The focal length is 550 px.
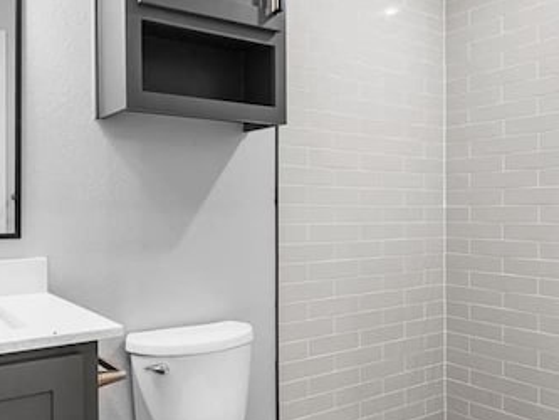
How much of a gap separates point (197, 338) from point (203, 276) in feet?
0.95

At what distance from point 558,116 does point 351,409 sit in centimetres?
149

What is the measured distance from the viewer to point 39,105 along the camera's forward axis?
1.62 m

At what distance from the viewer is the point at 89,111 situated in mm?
1718

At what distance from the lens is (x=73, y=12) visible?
5.52ft

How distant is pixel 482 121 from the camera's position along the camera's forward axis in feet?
8.93

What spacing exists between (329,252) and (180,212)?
737 millimetres

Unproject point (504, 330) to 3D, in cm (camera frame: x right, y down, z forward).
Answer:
(98, 53, 264)

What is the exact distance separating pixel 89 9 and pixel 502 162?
1886 millimetres

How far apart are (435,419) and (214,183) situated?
1681mm

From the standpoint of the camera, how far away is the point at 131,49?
5.12ft

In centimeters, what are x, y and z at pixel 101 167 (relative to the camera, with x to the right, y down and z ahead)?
(-58, -14, 174)

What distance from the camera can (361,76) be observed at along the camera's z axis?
250 centimetres

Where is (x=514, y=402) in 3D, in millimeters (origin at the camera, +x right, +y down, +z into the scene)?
(1005, 840, 2605)

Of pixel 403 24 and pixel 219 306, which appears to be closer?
pixel 219 306

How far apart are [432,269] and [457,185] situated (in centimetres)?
42

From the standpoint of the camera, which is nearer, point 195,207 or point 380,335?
point 195,207

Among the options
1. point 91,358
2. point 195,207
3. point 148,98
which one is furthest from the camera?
point 195,207

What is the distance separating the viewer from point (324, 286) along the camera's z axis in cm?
238

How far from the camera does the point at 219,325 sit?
1.95m

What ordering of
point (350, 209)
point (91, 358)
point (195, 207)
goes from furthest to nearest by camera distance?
1. point (350, 209)
2. point (195, 207)
3. point (91, 358)

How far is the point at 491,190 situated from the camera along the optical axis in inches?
106

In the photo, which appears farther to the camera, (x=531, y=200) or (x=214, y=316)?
(x=531, y=200)
